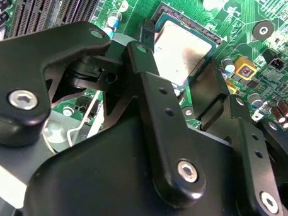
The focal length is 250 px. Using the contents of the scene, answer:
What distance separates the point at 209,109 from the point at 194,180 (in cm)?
7.2

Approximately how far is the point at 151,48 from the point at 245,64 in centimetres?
6.3

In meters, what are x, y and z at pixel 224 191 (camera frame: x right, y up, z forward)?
(0.025, -0.026, 0.076)

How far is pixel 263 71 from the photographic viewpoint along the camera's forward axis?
157 millimetres

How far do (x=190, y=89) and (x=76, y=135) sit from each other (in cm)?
10.1

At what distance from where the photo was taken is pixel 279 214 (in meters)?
0.070

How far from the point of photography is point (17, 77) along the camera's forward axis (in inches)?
2.79

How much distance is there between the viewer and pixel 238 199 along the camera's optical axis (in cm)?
7.5

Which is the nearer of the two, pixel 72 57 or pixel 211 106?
pixel 72 57

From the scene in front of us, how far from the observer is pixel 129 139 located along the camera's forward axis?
0.076 meters

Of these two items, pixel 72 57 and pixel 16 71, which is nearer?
pixel 16 71

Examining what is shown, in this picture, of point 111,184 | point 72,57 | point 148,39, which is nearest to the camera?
point 111,184

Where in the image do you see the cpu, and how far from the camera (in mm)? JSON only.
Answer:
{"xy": [180, 50], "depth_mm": 144}

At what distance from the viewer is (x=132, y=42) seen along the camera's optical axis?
115 millimetres

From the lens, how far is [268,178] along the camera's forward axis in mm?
81

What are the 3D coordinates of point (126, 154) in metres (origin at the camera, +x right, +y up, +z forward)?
(-0.005, -0.013, 0.071)

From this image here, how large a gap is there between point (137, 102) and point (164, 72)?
0.223 feet

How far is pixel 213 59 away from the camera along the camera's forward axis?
0.147 m
